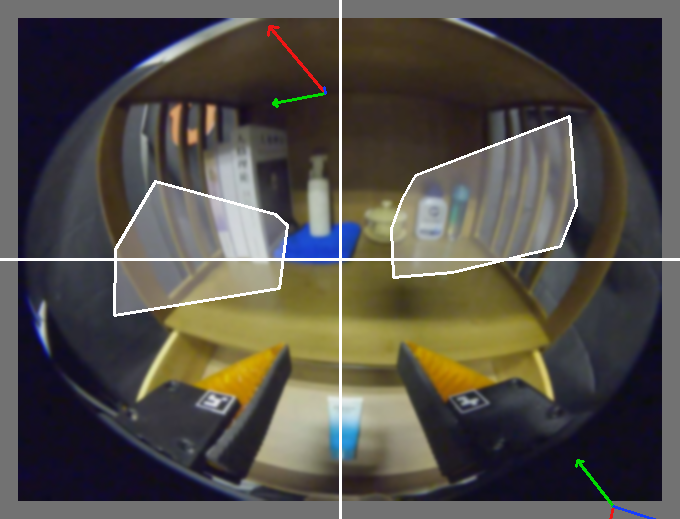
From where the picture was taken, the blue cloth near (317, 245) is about 15.2 inches away.
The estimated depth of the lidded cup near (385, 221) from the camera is 15.3 inches.
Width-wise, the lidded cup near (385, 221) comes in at 3.0 inches.
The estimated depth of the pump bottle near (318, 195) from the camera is 15.8 inches.
